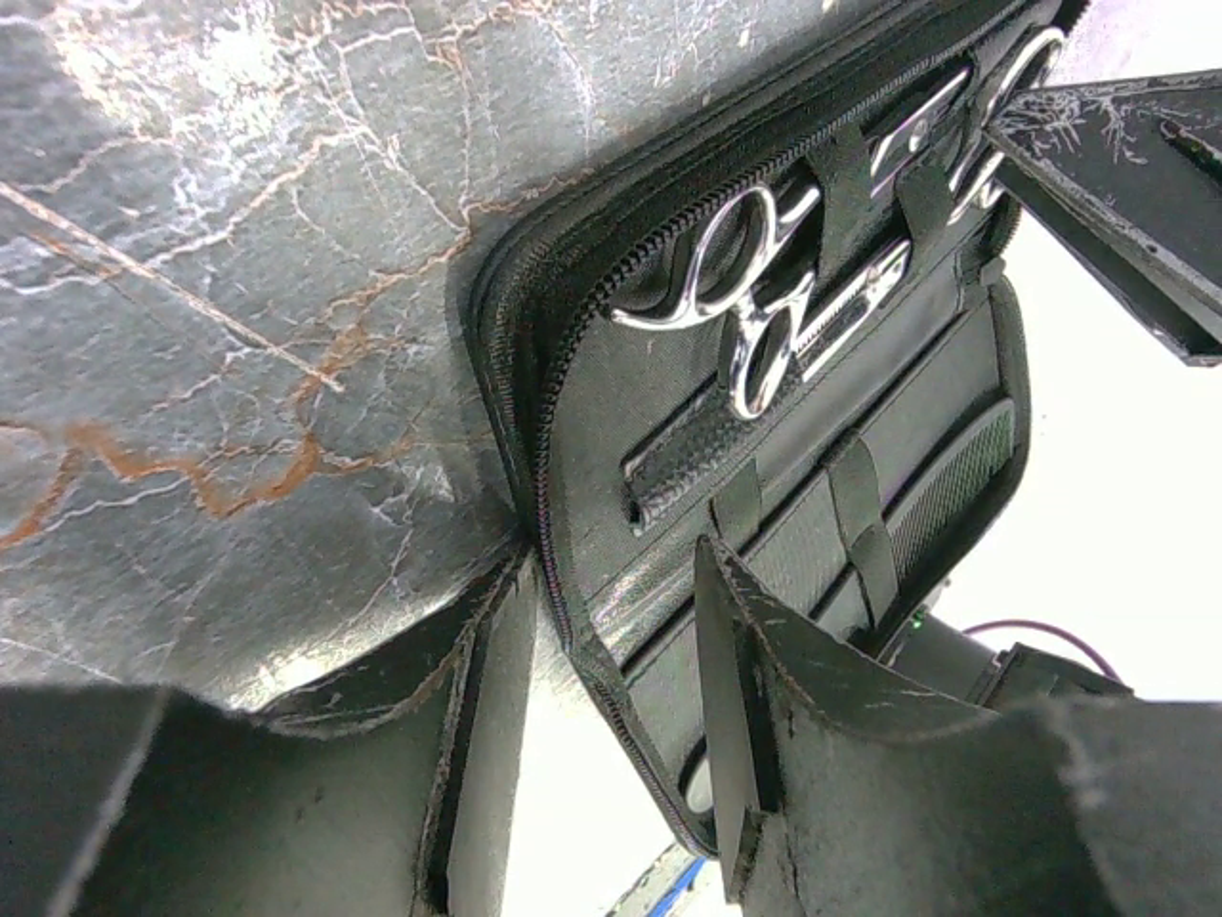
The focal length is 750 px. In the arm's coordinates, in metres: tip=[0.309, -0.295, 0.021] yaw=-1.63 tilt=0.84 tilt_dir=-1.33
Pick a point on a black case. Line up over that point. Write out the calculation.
Black case: pixel (875, 469)
Spot straight below the gripper: (585, 536)
Gap right in the picture ≈ 0.127 m
Gap up in the picture ≈ -0.053 m (measured parallel to the ground, though from here the point appears above the landing spot)
Picture right, in the arm's axes = (cos(yaw), sin(yaw)) = (cos(-1.63), sin(-1.63)) = (-0.059, -0.998)
Picture up, in the arm's axes = (-sin(yaw), cos(yaw)) = (0.998, -0.059)
Move = gap right × picture right + gap up × picture up = 0.127 × (-0.059, -0.998) + (-0.053) × (0.998, -0.059) = (-0.060, -0.124) m
New position = tip + move = (0.309, -0.295) + (-0.060, -0.124) = (0.249, -0.419) m
Distance to move = √((-0.060)² + (-0.124)²) = 0.138 m
Lined up before the move (within 0.02 m)? 0.138 ≥ 0.02, so no
